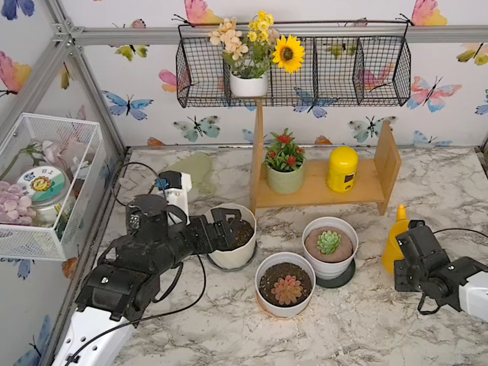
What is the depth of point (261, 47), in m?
0.885
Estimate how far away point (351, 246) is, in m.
0.921
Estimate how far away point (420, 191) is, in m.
1.133
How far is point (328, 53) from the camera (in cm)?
97.1
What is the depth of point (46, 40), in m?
0.916
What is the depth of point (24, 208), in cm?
62.6
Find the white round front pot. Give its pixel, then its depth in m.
(285, 280), 0.834 m
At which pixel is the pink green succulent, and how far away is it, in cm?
(286, 290), 82.4 cm
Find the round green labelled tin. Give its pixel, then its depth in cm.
(43, 184), 66.7 cm
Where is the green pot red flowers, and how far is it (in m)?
(284, 159), 0.938 m
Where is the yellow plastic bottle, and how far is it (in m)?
(343, 161), 0.959 m
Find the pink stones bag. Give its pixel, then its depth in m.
(1, 202), 0.606 m
